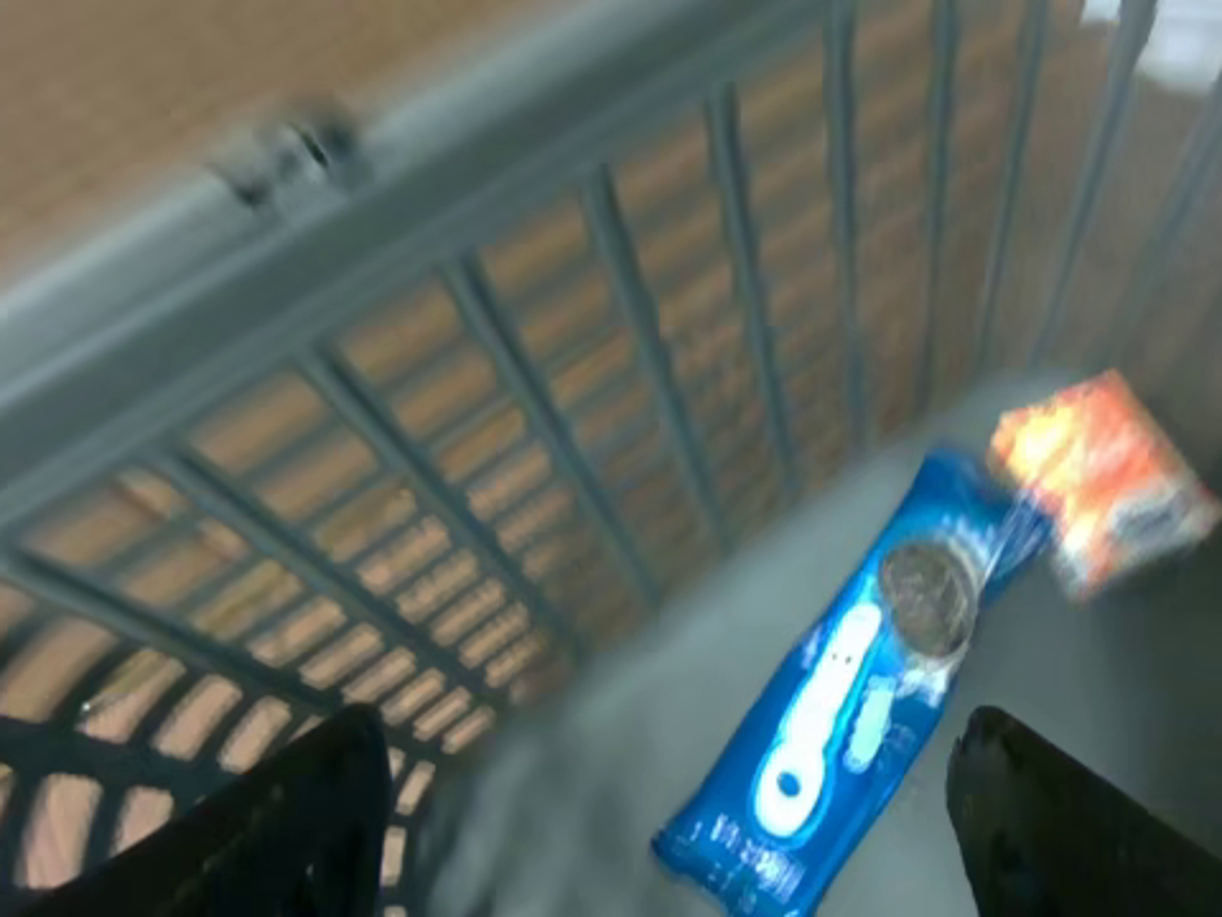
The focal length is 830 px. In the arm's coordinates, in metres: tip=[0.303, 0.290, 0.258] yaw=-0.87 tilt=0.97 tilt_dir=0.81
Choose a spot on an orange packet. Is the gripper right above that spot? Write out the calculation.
Orange packet: at (1085, 454)
Going straight down, the gripper lands at: (764, 865)
Error right in the picture ≈ 0.138 m
Error up in the picture ≈ 0.149 m
Picture right, in the arm's axes = (cos(yaw), sin(yaw)) = (cos(-0.87), sin(-0.87)) = (0.645, -0.764)
Picture up, in the arm's axes = (-sin(yaw), cos(yaw)) = (0.764, 0.645)
Move = error right · picture right + error up · picture up = 0.138 · (0.645, -0.764) + 0.149 · (0.764, 0.645) = (0.203, -0.009) m
New position = tip + move = (0.303, 0.290) + (0.203, -0.009) = (0.506, 0.281) m
Distance to move = √(0.203² + (-0.009)²) = 0.203 m
Lined up (within 0.02 m)? 0.203 ≥ 0.02, so no
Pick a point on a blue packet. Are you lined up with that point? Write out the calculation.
Blue packet: at (765, 836)
Going straight down, the gripper lands at: (764, 865)
Error right in the picture ≈ 0.001 m
Error up in the picture ≈ 0.009 m
Picture right, in the arm's axes = (cos(yaw), sin(yaw)) = (cos(-0.87), sin(-0.87)) = (0.645, -0.764)
Picture up, in the arm's axes = (-sin(yaw), cos(yaw)) = (0.764, 0.645)
Move = error right · picture right + error up · picture up = 0.001 · (0.645, -0.764) + 0.009 · (0.764, 0.645) = (0.008, 0.005) m
New position = tip + move = (0.303, 0.290) + (0.008, 0.005) = (0.311, 0.295) m
Distance to move = √(0.008² + 0.005²) = 0.009 m
Lined up (within 0.02 m)? 0.009 < 0.02, so yes
